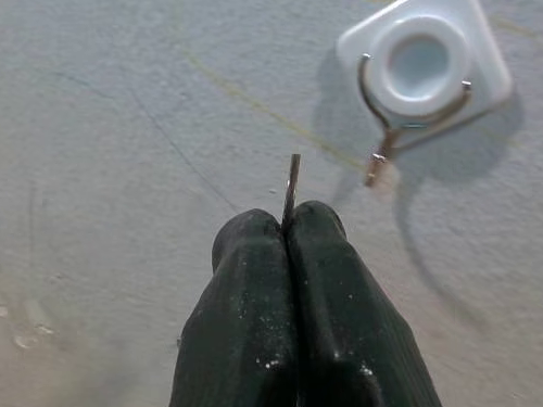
[request] Estimate depth: pixel <259, 297>. Round it. Use a full sentence.
[reply] Seen from the camera, pixel <259, 297> lies at a depth of 6 cm.
[request] Is distance camera to pixel <363, 264> smaller than 3.9 cm?
[reply] Nope.
[request] How far is pixel <306, 219> from me, looking through this camera? Round it. Tell me briefly.
[reply] By my estimate, pixel <306, 219> is 10 cm from the camera.
[request] What is the depth separation between pixel <542, 316> and pixel <112, 110>, the farther of the two? Round it. Use a full sentence.
[reply] Along the optical axis, pixel <112, 110> is offset behind pixel <542, 316> by 5 cm.
[request] Which is closest to the camera between pixel <87, 307> and pixel <491, 310>? Use a full sentence.
[reply] Between pixel <491, 310> and pixel <87, 307>, the nearer to the camera turns out to be pixel <491, 310>.
